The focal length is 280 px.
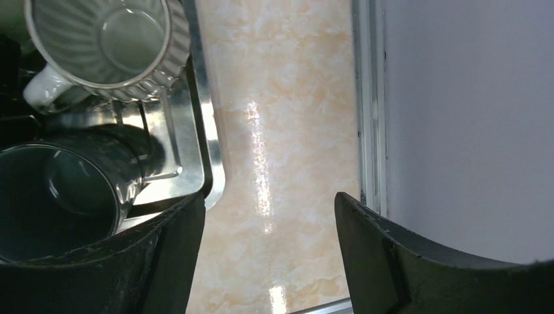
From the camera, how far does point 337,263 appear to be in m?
0.355

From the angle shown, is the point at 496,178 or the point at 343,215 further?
the point at 496,178

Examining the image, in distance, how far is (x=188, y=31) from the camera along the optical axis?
221 mm

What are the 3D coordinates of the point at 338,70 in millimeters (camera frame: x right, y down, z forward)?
(67, -95, 306)

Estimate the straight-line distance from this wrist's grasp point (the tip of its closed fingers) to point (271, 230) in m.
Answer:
0.187

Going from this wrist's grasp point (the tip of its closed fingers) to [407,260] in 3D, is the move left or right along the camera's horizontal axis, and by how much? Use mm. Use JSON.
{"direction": "right", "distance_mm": 37}

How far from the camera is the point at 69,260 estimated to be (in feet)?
0.210

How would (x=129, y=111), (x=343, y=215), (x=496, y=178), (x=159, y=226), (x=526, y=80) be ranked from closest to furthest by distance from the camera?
(x=159, y=226) < (x=343, y=215) < (x=526, y=80) < (x=496, y=178) < (x=129, y=111)

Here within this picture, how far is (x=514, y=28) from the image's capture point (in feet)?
0.671

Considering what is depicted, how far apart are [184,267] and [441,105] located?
0.287 meters

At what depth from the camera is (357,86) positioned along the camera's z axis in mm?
314

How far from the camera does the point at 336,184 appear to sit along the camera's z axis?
0.333 metres

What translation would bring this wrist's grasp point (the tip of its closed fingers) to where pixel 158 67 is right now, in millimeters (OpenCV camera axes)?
(-79, -84, 46)

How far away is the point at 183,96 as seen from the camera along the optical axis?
0.902 ft

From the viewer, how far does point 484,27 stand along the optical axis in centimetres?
22.5

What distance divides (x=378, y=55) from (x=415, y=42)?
48 millimetres

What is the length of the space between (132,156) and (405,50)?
31.4 centimetres

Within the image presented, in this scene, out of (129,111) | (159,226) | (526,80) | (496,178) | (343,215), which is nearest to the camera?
(159,226)

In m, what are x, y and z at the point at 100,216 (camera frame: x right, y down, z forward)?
(-0.167, 0.054, 0.264)

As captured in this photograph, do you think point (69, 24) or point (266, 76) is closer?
point (69, 24)

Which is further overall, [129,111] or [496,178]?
[129,111]

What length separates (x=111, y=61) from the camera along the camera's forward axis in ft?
0.817

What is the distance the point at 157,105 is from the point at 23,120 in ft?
0.326

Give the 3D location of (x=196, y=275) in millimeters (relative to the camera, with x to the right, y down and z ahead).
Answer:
(-91, 130, 314)

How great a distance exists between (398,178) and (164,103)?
307 millimetres

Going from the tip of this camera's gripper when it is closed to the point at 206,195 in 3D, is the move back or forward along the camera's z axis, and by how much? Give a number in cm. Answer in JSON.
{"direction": "forward", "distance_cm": 14.3}

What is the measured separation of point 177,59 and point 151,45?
6.4 cm
